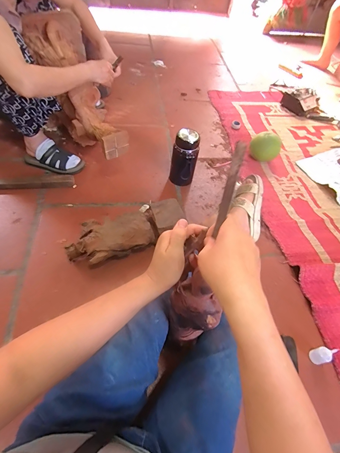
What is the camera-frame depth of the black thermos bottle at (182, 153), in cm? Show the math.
Edges: (190, 128), (178, 186)
Actual size across the view ~ 22.6 cm
Size in the image = sqrt((190 - 178)**2 + (186 - 128)**2) = 59 px
Focal length ~ 250 px
Distance = focal length * actual size / size in the image = 250 * 22.6 / 59 = 95.8 cm
